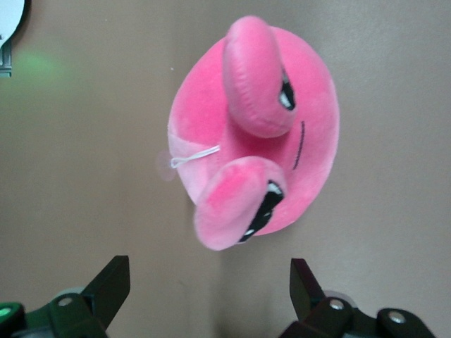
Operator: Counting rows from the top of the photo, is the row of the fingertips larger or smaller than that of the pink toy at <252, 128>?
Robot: Larger.
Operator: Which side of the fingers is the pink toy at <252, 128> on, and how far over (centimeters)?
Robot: Right: 2.3 cm.
